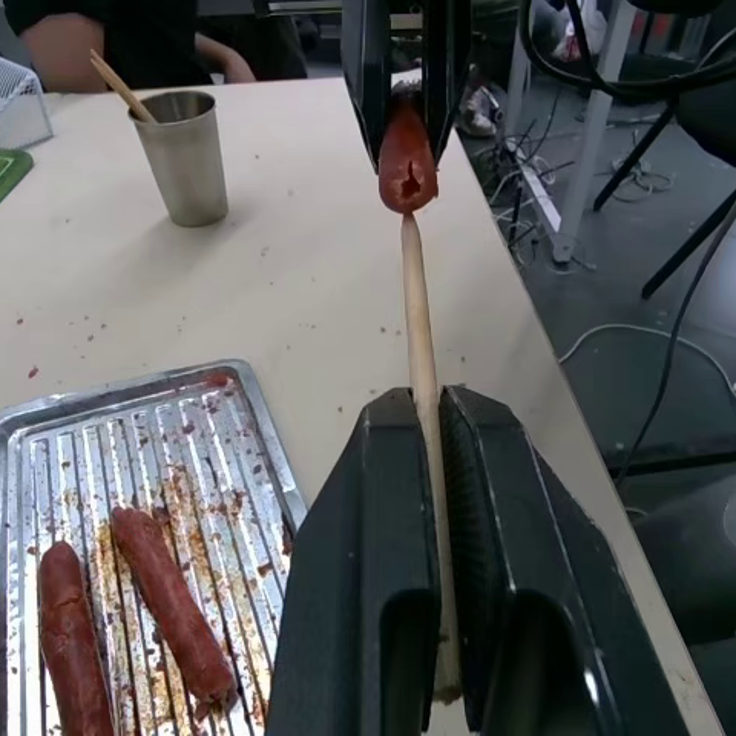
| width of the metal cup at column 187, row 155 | 5.3 cm |
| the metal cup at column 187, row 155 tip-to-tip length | 10.1 cm |
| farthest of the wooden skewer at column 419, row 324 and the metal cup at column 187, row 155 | The metal cup |
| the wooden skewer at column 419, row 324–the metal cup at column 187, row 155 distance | 39.5 cm |
